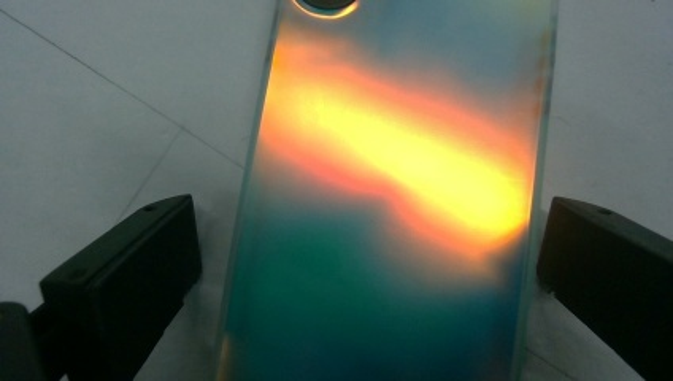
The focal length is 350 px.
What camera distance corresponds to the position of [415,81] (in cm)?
8.8

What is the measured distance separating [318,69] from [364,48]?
0.57 inches

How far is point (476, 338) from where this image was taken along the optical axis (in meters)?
0.08

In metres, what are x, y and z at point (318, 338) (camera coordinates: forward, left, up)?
(0.083, 0.004, -0.036)

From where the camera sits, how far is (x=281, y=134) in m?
0.09

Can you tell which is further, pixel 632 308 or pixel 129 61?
pixel 129 61

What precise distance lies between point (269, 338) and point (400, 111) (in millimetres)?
65

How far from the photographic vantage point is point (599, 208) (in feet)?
0.24

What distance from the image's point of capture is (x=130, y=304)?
0.198 feet

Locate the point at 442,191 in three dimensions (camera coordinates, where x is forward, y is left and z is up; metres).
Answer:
(0.085, -0.026, 0.000)

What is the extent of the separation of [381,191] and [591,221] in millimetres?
43

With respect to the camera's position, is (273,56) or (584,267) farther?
(273,56)

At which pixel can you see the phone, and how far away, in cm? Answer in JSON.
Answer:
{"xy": [389, 197], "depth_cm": 8.5}

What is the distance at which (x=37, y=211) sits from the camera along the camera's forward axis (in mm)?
98

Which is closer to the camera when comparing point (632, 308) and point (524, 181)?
point (632, 308)

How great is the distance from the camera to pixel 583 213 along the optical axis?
0.230ft

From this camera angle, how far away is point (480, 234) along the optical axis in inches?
3.32

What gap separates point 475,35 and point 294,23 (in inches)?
2.06
